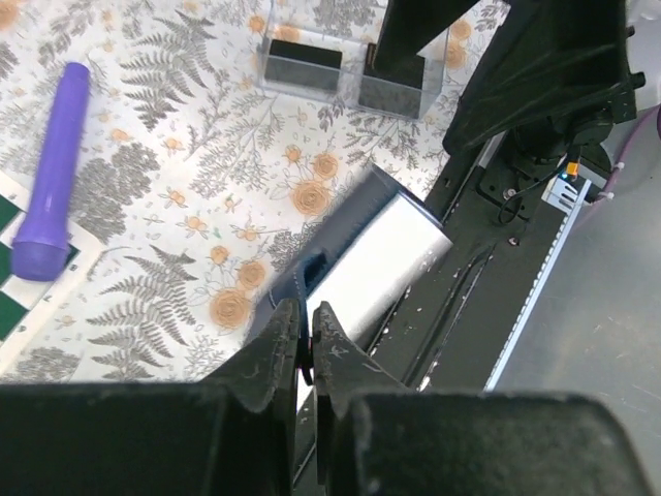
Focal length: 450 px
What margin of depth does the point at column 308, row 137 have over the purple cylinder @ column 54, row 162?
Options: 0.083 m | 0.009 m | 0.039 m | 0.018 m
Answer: 0.083 m
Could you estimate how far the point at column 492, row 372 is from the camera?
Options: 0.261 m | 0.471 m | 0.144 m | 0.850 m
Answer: 0.471 m
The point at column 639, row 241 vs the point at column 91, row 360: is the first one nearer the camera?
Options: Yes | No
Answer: No
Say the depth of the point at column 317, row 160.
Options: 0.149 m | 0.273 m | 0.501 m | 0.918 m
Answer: 0.501 m
